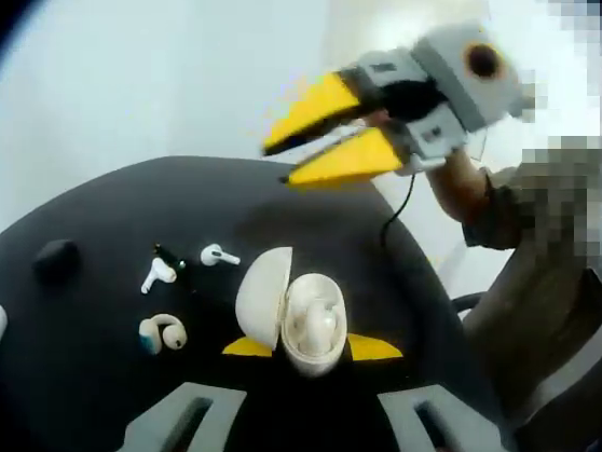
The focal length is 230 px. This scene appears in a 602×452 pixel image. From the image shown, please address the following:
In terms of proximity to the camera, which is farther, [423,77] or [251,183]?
[251,183]

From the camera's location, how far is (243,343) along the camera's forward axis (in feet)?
0.284

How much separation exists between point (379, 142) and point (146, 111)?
0.726m

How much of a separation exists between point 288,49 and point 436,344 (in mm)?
770

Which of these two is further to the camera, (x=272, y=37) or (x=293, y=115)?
(x=272, y=37)

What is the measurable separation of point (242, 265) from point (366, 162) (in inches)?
5.23

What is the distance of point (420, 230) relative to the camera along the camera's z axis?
0.736 meters

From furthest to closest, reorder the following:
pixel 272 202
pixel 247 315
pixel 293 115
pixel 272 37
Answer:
pixel 272 37, pixel 272 202, pixel 293 115, pixel 247 315

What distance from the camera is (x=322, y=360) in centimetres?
7.8

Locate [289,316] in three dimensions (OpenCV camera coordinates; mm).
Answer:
(-5, 37, 88)

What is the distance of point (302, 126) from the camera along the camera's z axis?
0.353 feet

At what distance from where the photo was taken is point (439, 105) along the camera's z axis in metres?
0.119

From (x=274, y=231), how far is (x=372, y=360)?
194mm

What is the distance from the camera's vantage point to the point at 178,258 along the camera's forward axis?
18.4 cm

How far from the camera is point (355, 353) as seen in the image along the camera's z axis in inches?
3.19

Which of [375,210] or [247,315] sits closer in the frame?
[247,315]

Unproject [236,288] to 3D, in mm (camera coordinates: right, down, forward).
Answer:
(-48, 46, 162)

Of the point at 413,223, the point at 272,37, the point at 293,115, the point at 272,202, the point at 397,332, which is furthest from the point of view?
the point at 413,223

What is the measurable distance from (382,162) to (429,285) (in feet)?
0.466

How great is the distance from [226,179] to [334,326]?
414 mm

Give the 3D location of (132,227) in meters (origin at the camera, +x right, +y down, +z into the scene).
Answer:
(-0.203, 0.000, 0.220)

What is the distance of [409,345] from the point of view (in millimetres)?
123

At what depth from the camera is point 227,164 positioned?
58.5 cm
